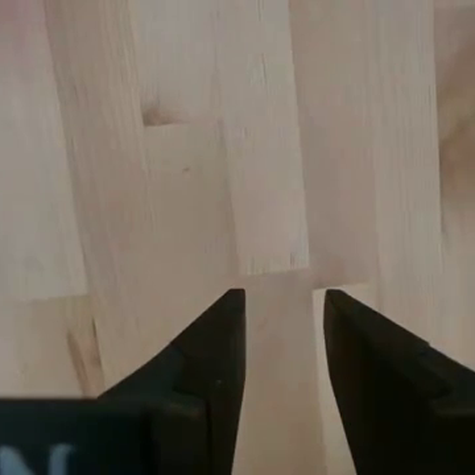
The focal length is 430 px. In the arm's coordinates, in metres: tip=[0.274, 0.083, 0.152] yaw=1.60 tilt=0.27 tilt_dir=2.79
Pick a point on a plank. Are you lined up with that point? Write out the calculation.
Plank: at (252, 24)
Where the gripper would land: (234, 240)
Error right in the image ≈ 0.010 m
Error up in the image ≈ 0.129 m
Image right, in the arm's axes = (cos(yaw), sin(yaw)) = (cos(1.60), sin(1.60)) = (-0.029, 1.000)
Image up, in the arm's axes = (-sin(yaw), cos(yaw)) = (-1.000, -0.029)
Move = error right * image right + error up * image up = 0.010 * (-0.029, 1.000) + 0.129 * (-1.000, -0.029) = (-0.129, 0.006) m
Target = tip + move = (0.274, 0.083) + (-0.129, 0.006) = (0.145, 0.089) m
Length of the move = sqrt((-0.129)^2 + 0.006^2) = 0.129 m
Lined up (within 0.02 m)? 0.129 >= 0.02, so no
